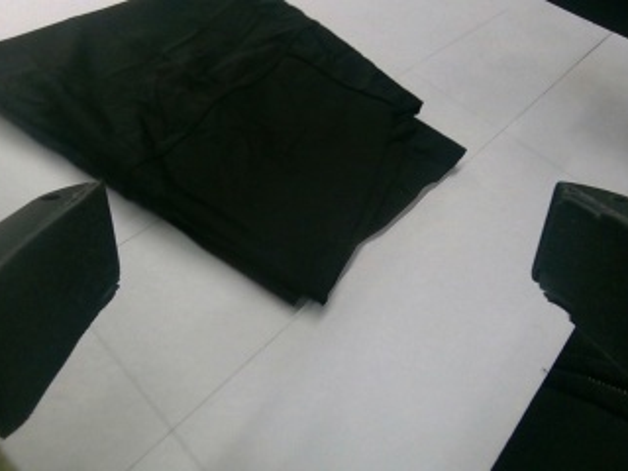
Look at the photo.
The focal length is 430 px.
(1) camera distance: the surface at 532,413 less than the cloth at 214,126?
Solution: yes
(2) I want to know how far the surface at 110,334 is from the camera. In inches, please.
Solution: It's about 7.5 in away.
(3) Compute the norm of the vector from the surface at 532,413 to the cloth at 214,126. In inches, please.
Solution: My estimate is 9.1 in.
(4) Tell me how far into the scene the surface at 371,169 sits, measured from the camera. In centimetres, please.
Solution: It's 26.6 cm away.
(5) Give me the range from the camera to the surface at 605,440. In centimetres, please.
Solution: Looks like 20.3 cm.
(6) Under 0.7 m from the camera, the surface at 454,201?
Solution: yes
